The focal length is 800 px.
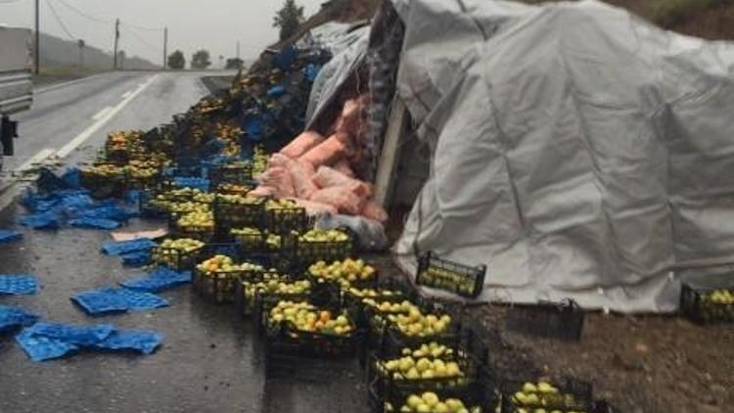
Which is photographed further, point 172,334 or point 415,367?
point 172,334

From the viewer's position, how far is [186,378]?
648 cm

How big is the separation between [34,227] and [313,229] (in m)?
3.98

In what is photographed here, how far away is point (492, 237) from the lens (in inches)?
364

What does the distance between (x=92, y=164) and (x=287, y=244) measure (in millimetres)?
7245

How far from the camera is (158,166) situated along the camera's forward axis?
1497 centimetres

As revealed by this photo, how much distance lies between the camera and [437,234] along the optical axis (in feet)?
30.8

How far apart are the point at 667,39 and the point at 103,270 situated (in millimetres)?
7580

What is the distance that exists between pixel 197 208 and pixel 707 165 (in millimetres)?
6762

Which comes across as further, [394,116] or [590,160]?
[394,116]

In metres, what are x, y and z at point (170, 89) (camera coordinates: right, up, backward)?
(-10.33, 6.16, -42.09)

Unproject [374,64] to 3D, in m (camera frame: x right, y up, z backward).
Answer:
(0.12, 2.27, -12.77)

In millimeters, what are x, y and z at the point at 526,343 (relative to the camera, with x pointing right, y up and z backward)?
(1514, -1300, -7613)

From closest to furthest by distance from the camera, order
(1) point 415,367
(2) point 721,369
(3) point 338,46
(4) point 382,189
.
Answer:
1. (1) point 415,367
2. (2) point 721,369
3. (4) point 382,189
4. (3) point 338,46

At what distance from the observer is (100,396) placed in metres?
6.04

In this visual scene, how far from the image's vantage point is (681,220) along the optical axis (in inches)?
362

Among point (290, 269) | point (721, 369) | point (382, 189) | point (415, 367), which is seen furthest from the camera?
point (382, 189)

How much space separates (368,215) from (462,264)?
2989mm

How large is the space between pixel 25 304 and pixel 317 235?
11.2 feet

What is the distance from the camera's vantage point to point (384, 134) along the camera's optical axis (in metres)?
12.6

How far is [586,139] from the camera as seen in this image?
923cm

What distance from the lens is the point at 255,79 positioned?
22188 millimetres

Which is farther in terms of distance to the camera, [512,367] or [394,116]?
[394,116]
